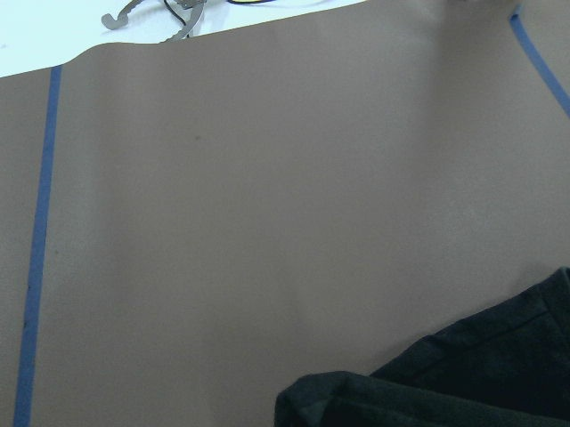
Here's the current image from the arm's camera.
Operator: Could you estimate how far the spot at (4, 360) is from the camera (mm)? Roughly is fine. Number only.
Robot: 256
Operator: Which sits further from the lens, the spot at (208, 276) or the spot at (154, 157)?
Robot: spot at (154, 157)
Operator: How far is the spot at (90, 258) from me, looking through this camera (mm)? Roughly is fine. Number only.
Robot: 284
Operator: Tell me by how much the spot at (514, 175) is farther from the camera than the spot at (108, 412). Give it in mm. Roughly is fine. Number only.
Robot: 48
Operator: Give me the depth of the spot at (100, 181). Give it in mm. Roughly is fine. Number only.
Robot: 313
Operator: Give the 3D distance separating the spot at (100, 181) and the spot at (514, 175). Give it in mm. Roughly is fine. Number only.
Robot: 299
